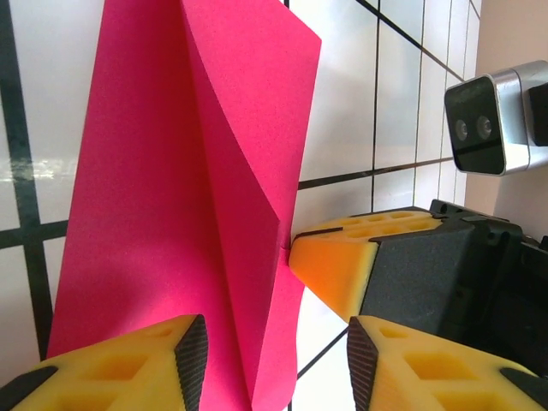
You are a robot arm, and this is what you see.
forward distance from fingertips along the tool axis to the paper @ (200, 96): 4.4cm
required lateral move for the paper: left
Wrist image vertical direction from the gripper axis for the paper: up
